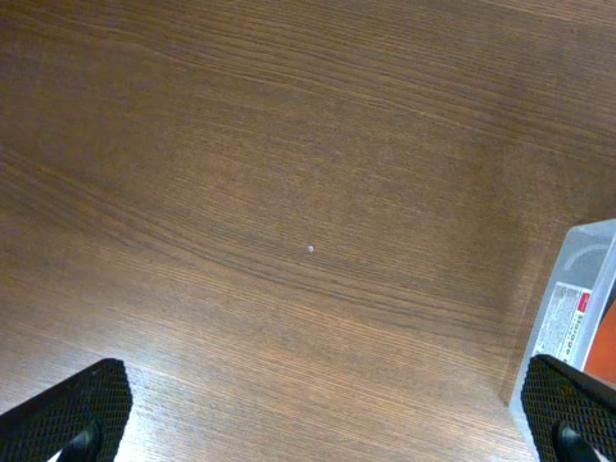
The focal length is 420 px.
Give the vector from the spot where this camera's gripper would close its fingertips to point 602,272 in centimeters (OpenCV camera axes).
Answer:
(16.2, -1.0, 12.9)

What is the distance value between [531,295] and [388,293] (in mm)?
115

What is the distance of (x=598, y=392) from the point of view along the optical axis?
70mm

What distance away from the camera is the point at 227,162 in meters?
0.369

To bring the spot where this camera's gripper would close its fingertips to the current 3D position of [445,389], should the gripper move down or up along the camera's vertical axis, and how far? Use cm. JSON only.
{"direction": "down", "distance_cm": 9.6}

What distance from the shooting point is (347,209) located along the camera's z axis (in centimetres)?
35.1

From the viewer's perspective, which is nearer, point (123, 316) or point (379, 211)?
point (379, 211)

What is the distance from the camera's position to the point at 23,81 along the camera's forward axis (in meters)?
0.404

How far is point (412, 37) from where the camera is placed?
345 millimetres

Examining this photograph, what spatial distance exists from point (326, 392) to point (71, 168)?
0.306m

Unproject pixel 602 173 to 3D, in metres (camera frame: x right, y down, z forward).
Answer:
(0.235, -0.046, 0.318)

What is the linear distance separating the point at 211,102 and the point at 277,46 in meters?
0.076

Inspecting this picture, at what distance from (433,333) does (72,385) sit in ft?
0.991

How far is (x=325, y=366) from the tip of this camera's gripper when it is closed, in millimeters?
270

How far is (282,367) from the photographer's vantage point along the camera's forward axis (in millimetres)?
358

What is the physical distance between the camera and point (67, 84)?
1.300 feet

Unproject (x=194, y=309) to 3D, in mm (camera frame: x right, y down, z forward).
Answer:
(-99, 69, 372)

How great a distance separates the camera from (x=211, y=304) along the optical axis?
369mm

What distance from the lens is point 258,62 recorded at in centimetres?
36.6

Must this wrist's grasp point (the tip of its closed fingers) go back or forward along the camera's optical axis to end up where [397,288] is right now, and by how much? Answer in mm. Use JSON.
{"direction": "forward", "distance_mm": 248}

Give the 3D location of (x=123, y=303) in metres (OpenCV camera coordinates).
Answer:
(-0.165, 0.065, 0.383)

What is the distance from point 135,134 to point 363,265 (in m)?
0.236

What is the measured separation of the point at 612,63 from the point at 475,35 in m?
0.111

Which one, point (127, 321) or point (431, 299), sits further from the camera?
point (127, 321)
